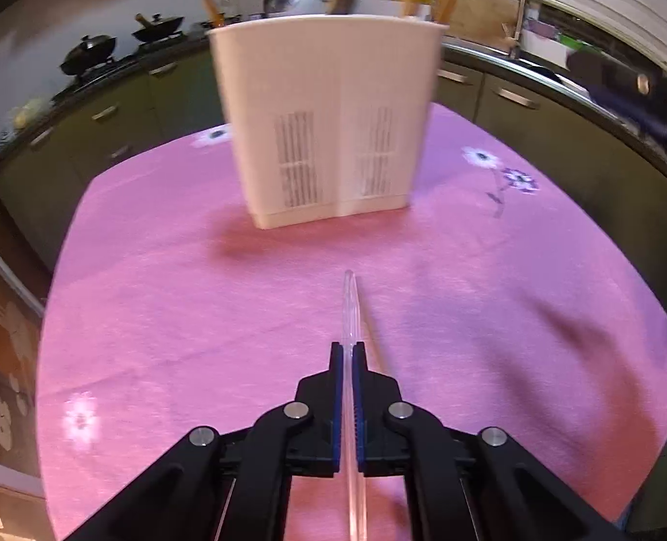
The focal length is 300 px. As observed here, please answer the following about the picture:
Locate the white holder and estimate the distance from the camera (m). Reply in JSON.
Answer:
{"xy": [327, 115], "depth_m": 0.170}

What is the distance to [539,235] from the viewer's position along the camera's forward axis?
23.7 cm

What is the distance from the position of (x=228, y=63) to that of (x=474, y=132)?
1.228ft

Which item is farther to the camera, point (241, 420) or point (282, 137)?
point (282, 137)

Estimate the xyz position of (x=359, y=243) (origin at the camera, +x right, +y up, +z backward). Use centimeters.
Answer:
(2.0, 2.1, -22.7)

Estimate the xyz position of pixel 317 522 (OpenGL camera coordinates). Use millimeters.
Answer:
(-10, -125, -109)

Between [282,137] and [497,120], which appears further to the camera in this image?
[497,120]

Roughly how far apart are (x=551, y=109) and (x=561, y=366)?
0.711 metres

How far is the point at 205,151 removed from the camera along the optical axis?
335 millimetres

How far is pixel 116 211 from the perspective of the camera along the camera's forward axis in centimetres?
26.7

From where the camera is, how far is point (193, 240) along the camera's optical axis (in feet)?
0.761

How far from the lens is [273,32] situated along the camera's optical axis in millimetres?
119

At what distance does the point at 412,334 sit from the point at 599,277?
212 mm

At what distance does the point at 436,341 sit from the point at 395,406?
4.14 inches

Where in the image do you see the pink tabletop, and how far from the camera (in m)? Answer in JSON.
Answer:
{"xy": [164, 300], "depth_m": 0.194}

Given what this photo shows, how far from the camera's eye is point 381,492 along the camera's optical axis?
0.119 m

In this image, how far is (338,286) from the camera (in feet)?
0.662

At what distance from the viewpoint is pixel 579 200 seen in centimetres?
59.9

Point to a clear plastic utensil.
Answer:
(351, 310)

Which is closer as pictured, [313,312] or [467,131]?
[313,312]
